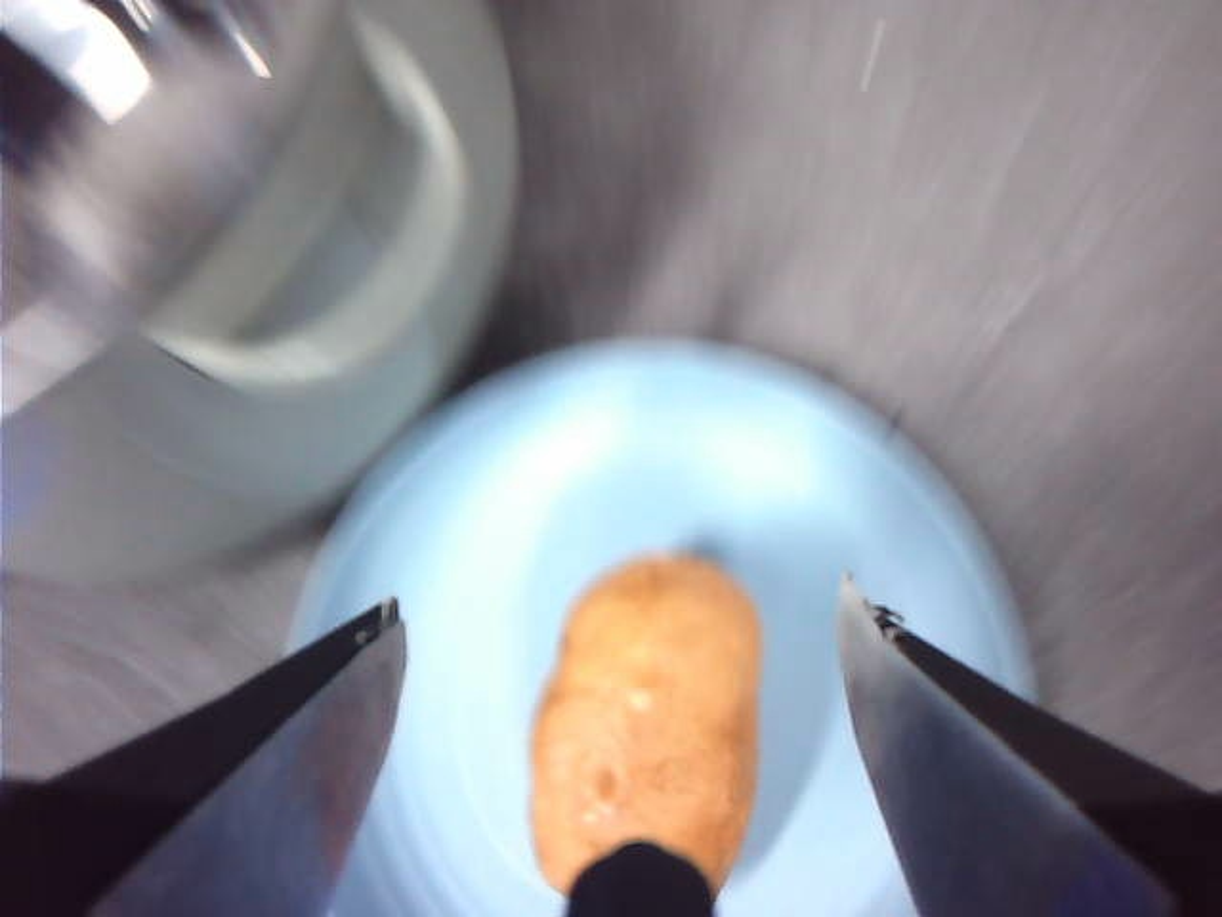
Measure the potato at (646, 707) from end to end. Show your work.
True span ≈ 6.4 cm
Opposite edges: (642, 840), (651, 559)
Span in pixels = sqrt((651 - 642)^2 + (840 - 559)^2) = 281 px
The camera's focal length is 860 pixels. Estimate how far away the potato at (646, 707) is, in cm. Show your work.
Depth = focal length * true span / span in pixels = 860 * 6.4 / 281 = 19.6 cm
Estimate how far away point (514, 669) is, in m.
0.26
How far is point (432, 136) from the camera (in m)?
0.15
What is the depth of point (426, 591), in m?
0.26
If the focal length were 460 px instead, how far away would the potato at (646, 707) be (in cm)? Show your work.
Depth = focal length * true span / span in pixels = 460 * 6.4 / 281 = 10.5 cm
